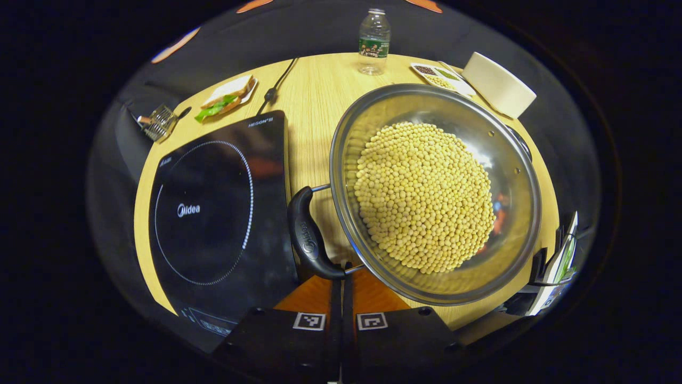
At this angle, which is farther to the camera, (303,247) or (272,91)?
(272,91)

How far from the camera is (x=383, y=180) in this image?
16.9cm

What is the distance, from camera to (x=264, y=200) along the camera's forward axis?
139mm

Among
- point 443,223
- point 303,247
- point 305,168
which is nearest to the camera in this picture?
point 303,247

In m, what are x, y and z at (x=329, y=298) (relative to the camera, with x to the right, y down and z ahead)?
(-0.006, 0.071, 0.086)

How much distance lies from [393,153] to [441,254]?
0.439 feet

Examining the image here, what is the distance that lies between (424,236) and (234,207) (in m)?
0.186

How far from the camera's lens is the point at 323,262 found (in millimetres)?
111

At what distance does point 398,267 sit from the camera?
13.5cm

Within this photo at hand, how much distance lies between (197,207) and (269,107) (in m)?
0.224

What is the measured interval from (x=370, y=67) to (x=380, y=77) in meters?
0.048

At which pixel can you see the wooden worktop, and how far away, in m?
(314,96), 0.251 m

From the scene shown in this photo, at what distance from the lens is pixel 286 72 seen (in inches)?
11.52

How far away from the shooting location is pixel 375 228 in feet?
0.506

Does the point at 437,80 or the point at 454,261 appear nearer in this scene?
the point at 454,261

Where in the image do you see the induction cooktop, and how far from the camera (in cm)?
(218,213), 13.5 cm

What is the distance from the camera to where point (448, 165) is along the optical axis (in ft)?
0.569

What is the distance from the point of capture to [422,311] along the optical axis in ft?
0.192

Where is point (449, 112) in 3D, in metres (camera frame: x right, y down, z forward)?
(0.147, -0.126, 0.169)
